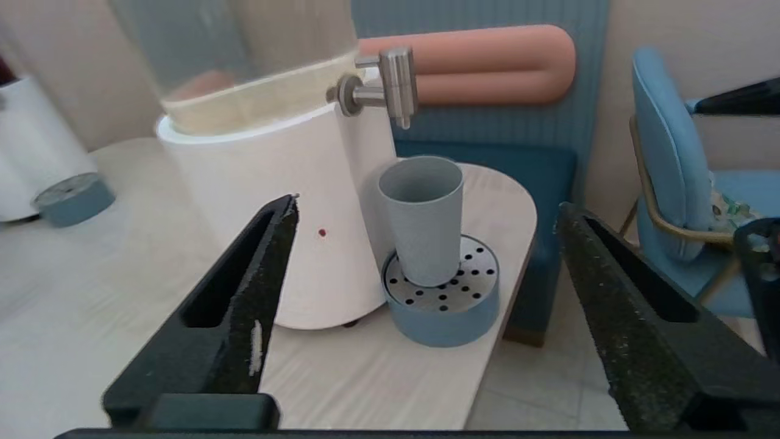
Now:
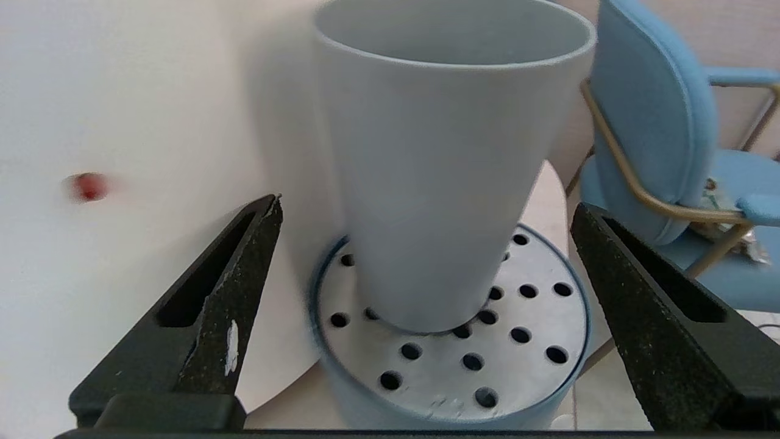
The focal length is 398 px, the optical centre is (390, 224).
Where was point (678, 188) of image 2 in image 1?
[681, 215]
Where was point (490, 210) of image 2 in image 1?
[437, 238]
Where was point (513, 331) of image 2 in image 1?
[463, 287]
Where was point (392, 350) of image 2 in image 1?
[412, 292]
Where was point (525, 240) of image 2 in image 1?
[482, 250]
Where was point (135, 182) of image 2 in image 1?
[331, 230]
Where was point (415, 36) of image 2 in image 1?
[418, 175]
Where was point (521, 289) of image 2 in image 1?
[472, 271]
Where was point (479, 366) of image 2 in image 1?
[445, 298]
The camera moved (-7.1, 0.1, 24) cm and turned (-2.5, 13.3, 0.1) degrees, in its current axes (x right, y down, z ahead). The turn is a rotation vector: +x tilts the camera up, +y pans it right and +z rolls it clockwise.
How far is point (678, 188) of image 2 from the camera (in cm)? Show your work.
Match in image 1: (681, 215)
Lens distortion: small
With the camera's turn undone = (681, 215) rotated by (2.5, -13.3, -0.1) degrees = (558, 199)
Parallax in x = 558 − 678 = -120 px
Pixels from centre = 558 − 390 = 168 px
Depth = (focal length × move right − pixels from centre × move ahead) ÷ parallax = (398 × (-7.1) − 168 × 24) ÷ (-120) = (-2825.8 − 4032) ÷ (-120) = -6857.8 ÷ (-120) = 57.1 cm
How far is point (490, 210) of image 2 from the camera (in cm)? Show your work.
Match in image 1: (437, 238)
Lens distortion: small
With the camera's turn undone = (437, 238) rotated by (2.5, -13.3, -0.1) degrees = (344, 221)
Parallax in x = 344 − 490 = -146 px
Pixels from centre = 344 − 390 = -46 px
Depth = (focal length × move right − pixels from centre × move ahead) ÷ parallax = (398 × (-7.1) − (-46) × 24) ÷ (-146) = (-2825.8 − (-1104)) ÷ (-146) = -1721.8 ÷ (-146) = 11.8 cm
